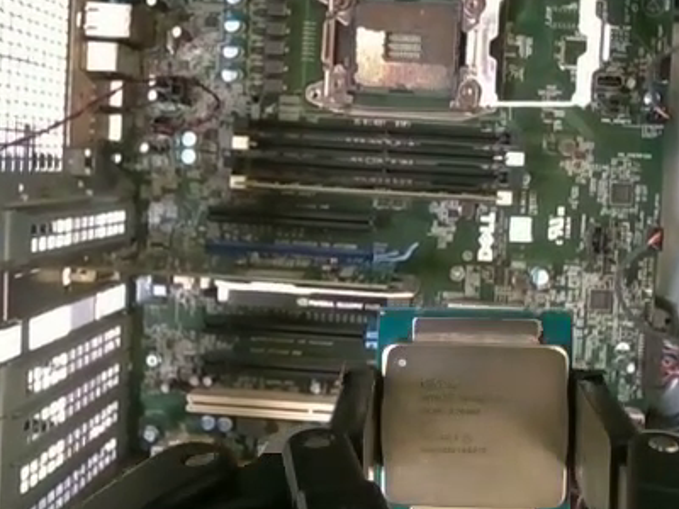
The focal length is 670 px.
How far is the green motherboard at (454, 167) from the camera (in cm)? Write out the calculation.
Physical size ≈ 28.5 cm
Endpoints: (138, 157), (661, 174)
Size in pixels = √((661 - 138)² + (174 - 157)²) = 523 px
Depth = focal length × physical size / size in pixels = 670 × 28.5 / 523 = 36.5 cm
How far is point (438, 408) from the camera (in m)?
0.155
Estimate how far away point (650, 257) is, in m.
0.366
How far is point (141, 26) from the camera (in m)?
0.349
